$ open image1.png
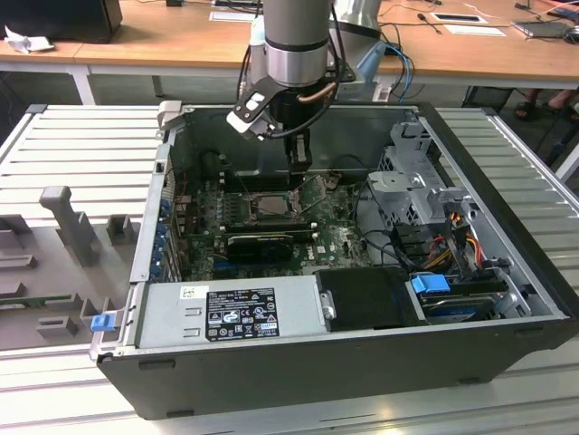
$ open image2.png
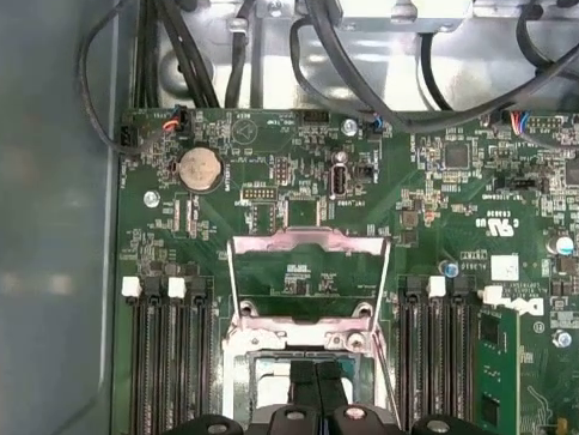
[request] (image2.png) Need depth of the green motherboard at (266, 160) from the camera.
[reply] 22.8 centimeters
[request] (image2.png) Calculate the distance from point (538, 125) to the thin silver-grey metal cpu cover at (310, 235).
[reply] 13.3 centimeters
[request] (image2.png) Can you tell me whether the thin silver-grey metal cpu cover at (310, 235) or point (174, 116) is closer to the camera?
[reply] the thin silver-grey metal cpu cover at (310, 235)
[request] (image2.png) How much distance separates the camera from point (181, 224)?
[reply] 22.7 centimeters
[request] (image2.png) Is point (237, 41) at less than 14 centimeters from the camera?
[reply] nope
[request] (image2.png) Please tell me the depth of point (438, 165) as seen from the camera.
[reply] 22.7 centimeters
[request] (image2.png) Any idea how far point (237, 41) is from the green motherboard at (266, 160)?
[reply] 6.8 centimeters
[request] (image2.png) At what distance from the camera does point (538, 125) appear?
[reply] 22.7 centimeters
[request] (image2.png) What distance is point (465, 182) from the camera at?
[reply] 22.6 centimeters
